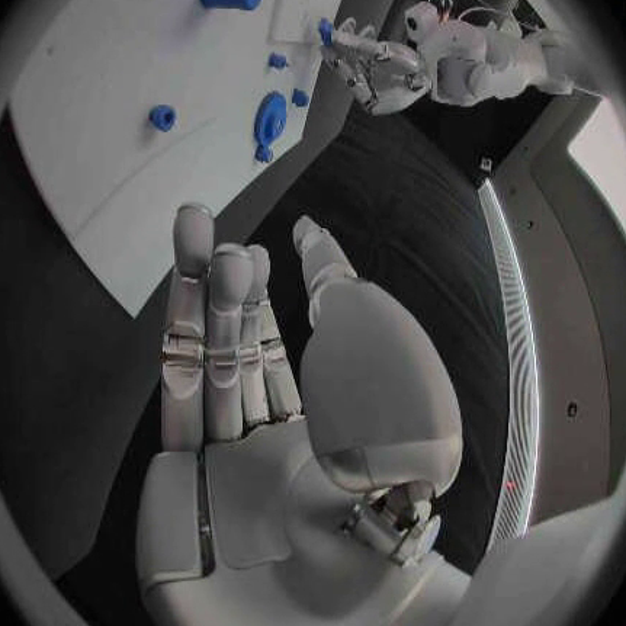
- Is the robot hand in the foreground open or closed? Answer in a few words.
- Open, with fingers extended.
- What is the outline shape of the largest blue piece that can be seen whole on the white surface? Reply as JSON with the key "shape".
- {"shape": "oval"}
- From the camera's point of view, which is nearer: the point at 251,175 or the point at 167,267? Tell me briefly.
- The point at 167,267 is nearer the lens.
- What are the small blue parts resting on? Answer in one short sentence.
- Most of the small blue parts are on the white surface.
